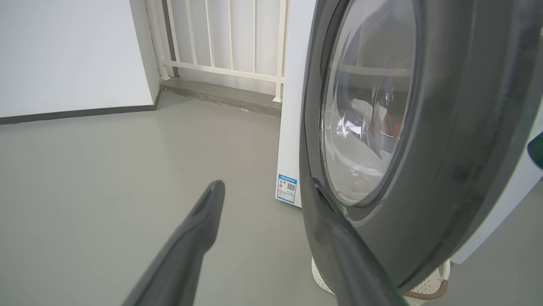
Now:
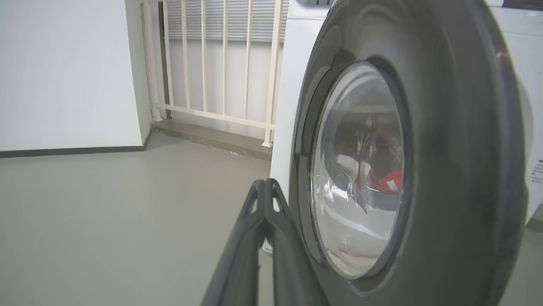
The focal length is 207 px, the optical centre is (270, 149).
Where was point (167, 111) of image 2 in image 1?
[174, 69]
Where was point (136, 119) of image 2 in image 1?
[144, 77]
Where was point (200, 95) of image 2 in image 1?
[206, 50]
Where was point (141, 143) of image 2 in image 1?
[151, 102]
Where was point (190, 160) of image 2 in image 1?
[201, 118]
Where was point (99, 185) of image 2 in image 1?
[117, 142]
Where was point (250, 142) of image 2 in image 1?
[260, 98]
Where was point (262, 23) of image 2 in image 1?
out of view
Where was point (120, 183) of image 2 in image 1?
[136, 140]
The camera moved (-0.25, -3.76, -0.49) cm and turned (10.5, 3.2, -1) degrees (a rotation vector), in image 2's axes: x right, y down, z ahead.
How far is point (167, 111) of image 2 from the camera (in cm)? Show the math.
Match in image 1: (174, 69)
Lens distortion: small
Without the rotation = (174, 69) rotated by (-10.5, -3.2, 1) degrees = (166, 107)
Disparity in y = 107 − 111 = -4 px, too small to triangulate
Depth ≈ 163.9 cm
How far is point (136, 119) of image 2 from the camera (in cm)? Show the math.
Match in image 1: (144, 77)
Lens distortion: small
Without the rotation = (144, 77) rotated by (-10.5, -3.2, 1) degrees = (135, 113)
Disparity in y = 113 − 119 = -6 px, too small to triangulate
Depth ≈ 128.9 cm
